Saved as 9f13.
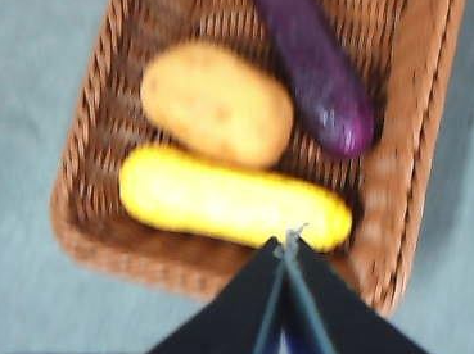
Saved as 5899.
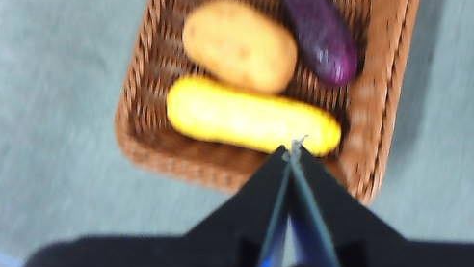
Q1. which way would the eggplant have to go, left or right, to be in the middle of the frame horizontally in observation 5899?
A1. left

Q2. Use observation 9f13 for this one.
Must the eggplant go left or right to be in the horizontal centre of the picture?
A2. left

